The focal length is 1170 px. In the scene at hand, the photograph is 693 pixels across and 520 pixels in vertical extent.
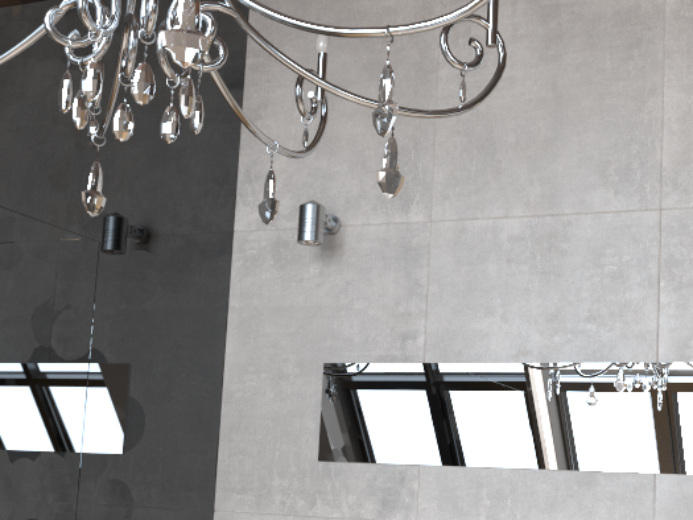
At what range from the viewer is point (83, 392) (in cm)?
393

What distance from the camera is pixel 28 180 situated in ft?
12.3

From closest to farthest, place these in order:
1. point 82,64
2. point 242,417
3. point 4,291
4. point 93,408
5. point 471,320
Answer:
point 82,64, point 4,291, point 93,408, point 471,320, point 242,417

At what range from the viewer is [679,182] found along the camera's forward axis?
406 cm

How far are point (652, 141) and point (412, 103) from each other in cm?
96

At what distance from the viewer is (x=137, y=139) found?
14.0ft

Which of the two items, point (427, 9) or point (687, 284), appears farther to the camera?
point (427, 9)

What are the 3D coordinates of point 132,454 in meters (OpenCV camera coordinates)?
(-0.76, 0.69, 4.15)

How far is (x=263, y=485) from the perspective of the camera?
14.8ft

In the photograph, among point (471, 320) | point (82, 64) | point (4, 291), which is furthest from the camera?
point (471, 320)

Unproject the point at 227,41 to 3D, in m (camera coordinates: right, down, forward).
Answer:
(-0.48, -0.88, 4.85)

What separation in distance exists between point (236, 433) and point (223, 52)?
2.59m

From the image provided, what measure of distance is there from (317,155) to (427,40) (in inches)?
24.4

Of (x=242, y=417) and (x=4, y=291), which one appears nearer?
(x=4, y=291)

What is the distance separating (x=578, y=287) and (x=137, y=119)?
168 centimetres

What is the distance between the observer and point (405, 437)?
430 centimetres

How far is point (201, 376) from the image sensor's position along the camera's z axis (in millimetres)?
4560

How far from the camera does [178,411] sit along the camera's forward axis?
4.41m

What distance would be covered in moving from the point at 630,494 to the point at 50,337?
1992 mm

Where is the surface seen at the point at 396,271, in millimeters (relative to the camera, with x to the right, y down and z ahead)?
(192, 44, 4461)

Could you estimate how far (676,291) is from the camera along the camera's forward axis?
398 cm

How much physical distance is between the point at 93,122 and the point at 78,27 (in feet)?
4.14

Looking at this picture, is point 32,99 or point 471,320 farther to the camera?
point 471,320
